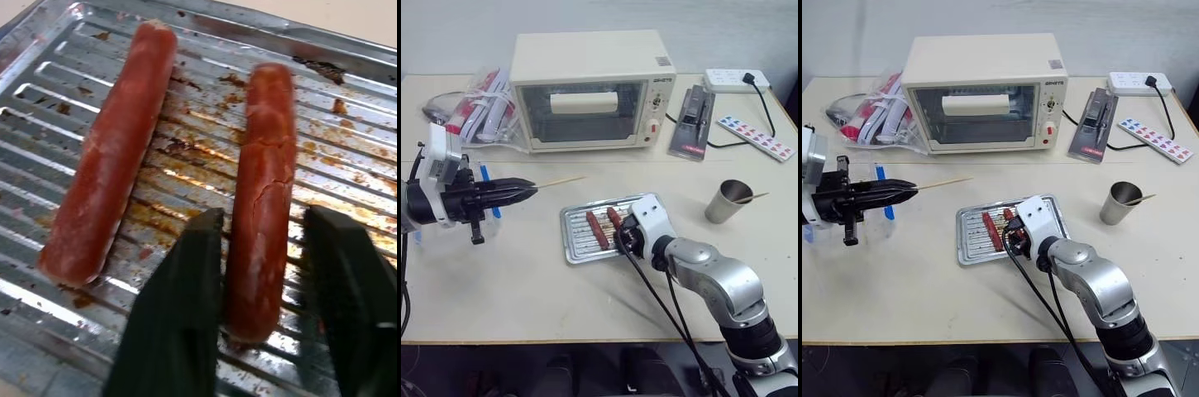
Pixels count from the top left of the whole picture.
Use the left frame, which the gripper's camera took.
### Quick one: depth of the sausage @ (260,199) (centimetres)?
9.3cm

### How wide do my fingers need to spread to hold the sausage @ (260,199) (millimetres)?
15mm

